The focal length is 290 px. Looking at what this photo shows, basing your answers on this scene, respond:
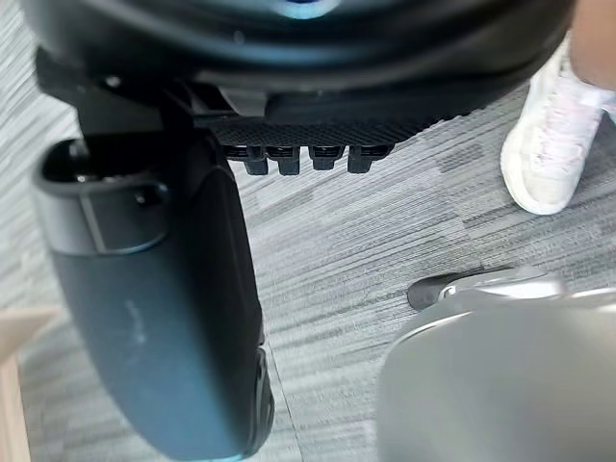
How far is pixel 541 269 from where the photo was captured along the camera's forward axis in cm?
47.7

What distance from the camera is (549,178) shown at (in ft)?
1.433

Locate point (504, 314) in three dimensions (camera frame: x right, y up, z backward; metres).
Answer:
(0.123, -0.051, -0.185)

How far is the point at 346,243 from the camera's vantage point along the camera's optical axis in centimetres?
60.3

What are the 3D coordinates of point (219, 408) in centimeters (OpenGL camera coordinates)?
(-2.0, -3.8, -6.3)

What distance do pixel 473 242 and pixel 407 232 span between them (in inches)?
4.41

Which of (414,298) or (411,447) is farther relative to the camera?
(414,298)

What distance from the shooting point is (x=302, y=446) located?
2.045 ft

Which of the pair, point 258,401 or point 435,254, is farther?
point 435,254

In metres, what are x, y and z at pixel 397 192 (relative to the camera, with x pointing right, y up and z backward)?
(0.165, 0.083, -0.570)

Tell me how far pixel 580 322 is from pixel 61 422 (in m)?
1.387

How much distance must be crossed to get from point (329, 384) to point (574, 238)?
51.2 centimetres

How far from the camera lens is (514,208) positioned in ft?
1.627

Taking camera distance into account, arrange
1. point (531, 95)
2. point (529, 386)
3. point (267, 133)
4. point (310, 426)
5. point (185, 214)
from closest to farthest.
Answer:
point (185, 214)
point (267, 133)
point (529, 386)
point (531, 95)
point (310, 426)

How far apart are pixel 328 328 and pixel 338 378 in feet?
0.333

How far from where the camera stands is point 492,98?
6.0 cm

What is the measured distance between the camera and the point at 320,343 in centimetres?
61.7

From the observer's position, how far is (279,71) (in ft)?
0.159

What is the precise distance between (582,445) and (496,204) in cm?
44.6

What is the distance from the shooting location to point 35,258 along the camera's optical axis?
1.042m

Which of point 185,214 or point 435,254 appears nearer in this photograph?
point 185,214

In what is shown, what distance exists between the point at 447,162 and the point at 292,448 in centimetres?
67.2

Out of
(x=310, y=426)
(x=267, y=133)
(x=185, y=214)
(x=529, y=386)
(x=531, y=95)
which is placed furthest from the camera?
(x=310, y=426)
